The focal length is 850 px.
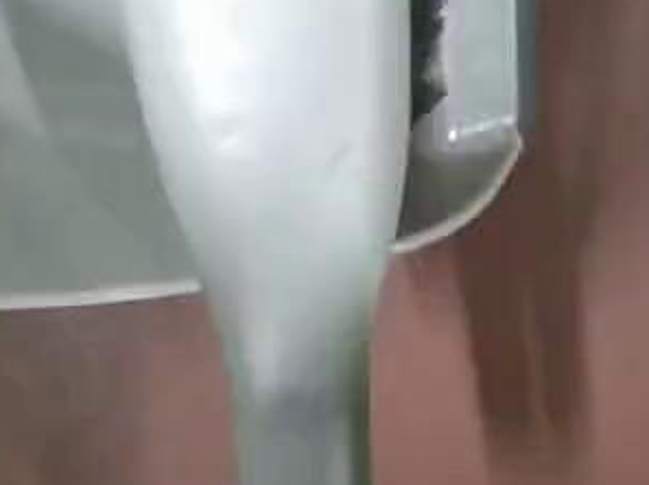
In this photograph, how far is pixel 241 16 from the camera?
113mm

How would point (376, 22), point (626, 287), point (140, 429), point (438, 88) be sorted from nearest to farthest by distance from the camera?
point (376, 22)
point (438, 88)
point (626, 287)
point (140, 429)

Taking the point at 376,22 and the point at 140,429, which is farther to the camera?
the point at 140,429

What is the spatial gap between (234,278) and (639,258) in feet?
0.355

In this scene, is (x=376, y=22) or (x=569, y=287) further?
(x=569, y=287)

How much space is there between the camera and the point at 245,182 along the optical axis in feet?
0.398

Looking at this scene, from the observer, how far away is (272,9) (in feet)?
0.370

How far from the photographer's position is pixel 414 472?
239mm

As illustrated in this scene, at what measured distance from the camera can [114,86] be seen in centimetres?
18.3

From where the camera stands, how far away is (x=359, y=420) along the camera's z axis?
0.133m

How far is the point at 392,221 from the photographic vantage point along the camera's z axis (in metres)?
0.129

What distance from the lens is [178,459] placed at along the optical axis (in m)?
0.245

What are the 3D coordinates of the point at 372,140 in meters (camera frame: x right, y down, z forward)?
(0.007, -0.015, 0.123)

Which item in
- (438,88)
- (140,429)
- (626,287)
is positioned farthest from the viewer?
(140,429)

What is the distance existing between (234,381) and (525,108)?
0.083 m

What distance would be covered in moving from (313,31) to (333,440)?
0.061 meters

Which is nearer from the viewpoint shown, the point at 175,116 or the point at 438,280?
the point at 175,116

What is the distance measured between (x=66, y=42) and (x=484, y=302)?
0.366 feet

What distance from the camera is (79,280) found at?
191 mm

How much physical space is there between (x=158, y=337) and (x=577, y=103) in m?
0.118

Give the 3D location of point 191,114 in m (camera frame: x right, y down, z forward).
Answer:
(-0.018, -0.018, 0.119)

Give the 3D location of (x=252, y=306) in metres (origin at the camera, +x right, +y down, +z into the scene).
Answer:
(-0.010, 0.010, 0.126)
